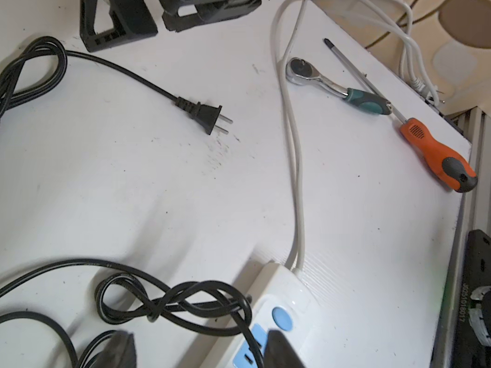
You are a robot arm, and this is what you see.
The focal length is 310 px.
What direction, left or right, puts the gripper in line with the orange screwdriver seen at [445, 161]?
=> right
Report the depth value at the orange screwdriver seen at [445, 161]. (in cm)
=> approx. 38.8 centimeters
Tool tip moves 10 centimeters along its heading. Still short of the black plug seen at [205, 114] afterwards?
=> yep
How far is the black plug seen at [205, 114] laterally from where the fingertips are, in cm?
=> 0.7 centimeters to the right
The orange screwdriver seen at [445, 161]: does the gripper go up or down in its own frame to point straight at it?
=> down
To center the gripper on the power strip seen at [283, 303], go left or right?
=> right
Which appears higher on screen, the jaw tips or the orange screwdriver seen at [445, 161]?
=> the orange screwdriver seen at [445, 161]
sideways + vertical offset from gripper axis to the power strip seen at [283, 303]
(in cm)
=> 6.9 centimeters to the right, then 11.9 centimeters down
